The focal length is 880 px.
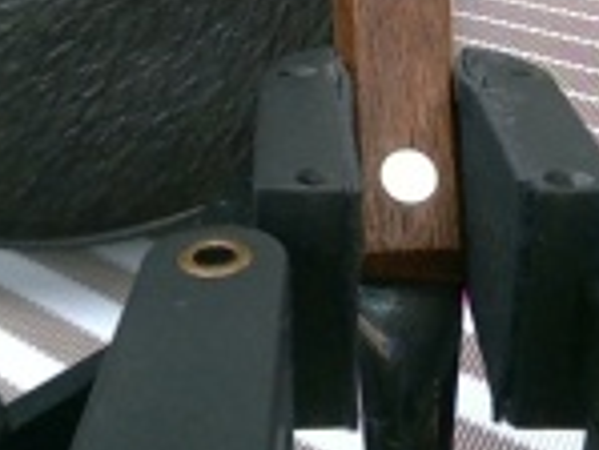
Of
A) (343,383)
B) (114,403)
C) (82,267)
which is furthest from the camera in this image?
(82,267)

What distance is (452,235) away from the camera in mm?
92

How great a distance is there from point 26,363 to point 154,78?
0.366 feet

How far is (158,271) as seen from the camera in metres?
0.071

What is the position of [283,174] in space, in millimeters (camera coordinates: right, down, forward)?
(-1, -5, 77)

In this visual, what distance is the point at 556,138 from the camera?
0.081m

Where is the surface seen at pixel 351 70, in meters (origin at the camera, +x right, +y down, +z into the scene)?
(0.006, -0.017, 0.095)

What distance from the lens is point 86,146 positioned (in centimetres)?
29.2

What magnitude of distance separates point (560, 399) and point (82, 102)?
0.255 metres

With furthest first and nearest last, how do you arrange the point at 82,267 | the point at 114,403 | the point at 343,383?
the point at 82,267 → the point at 343,383 → the point at 114,403

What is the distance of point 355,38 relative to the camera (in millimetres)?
94

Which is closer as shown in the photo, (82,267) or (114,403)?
(114,403)

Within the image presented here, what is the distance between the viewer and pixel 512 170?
7.6 centimetres

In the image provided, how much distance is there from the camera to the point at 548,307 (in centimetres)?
7.8

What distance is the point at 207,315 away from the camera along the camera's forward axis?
2.60 inches

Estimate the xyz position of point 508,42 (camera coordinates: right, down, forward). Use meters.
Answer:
(0.073, -0.064, 0.296)

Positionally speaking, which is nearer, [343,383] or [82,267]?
[343,383]

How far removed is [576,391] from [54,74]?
10.88 inches

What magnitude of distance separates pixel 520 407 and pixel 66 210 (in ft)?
0.662

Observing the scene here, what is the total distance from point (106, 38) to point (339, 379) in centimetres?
27.3

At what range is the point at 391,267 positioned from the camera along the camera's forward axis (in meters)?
0.094
